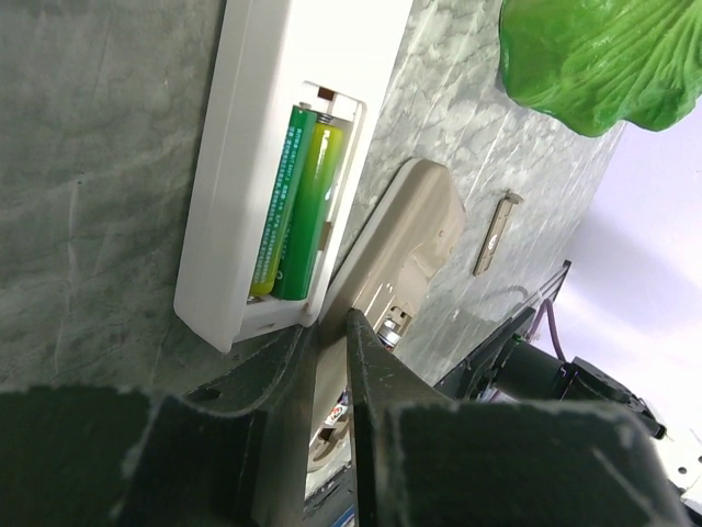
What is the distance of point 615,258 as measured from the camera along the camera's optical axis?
2.119 feet

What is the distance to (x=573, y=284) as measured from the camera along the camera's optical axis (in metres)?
0.704

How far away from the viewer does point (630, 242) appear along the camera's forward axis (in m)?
0.627

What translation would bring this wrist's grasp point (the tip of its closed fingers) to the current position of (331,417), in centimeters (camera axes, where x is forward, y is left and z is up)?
(1.3, 0.1, -3.9)

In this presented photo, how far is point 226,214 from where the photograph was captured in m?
0.088

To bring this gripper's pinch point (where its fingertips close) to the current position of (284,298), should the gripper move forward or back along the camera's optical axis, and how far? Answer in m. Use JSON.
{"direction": "back", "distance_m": 0.040}

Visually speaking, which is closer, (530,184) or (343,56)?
(343,56)

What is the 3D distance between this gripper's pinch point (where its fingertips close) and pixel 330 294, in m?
0.008

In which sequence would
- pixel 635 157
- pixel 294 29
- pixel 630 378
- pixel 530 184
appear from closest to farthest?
1. pixel 294 29
2. pixel 530 184
3. pixel 635 157
4. pixel 630 378

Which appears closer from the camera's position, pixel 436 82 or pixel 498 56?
pixel 436 82

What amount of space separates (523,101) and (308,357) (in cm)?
15.2

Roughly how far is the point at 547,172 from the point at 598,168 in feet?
0.818

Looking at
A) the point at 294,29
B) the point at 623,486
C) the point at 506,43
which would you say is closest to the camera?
the point at 623,486

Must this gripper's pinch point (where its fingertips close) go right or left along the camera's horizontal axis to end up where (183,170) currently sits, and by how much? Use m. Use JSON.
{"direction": "left", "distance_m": 0.030}

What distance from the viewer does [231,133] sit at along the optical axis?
0.084 m

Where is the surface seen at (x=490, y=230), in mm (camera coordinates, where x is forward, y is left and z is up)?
(282, -93, 24)

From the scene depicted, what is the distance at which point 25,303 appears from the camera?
0.262ft

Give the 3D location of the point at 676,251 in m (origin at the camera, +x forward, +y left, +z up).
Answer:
(0.594, -0.457, 0.020)

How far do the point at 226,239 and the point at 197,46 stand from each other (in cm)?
3.8

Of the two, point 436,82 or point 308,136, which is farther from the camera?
point 436,82

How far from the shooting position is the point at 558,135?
31.9 centimetres

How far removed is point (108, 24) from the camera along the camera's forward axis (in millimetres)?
71

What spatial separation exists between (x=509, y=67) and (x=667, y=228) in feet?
1.815

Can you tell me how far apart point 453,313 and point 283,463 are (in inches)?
9.36

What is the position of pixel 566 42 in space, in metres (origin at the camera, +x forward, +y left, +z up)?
(0.163, -0.083, 0.086)

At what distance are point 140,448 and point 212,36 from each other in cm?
8.1

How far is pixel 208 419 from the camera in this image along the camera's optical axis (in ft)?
0.136
